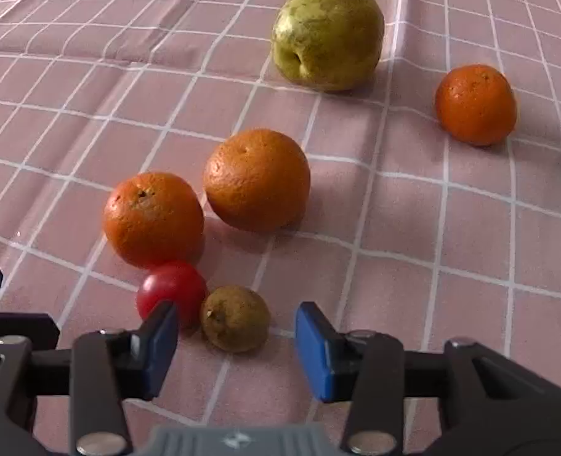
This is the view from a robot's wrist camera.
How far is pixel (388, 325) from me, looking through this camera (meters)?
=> Close to 0.190 meters.
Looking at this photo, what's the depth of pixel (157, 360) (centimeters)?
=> About 10.2 centimeters.
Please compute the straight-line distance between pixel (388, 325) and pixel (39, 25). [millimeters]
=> Straight line: 350 millimeters.
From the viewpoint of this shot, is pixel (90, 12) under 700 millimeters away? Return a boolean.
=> True
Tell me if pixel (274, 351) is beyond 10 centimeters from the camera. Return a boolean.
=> True
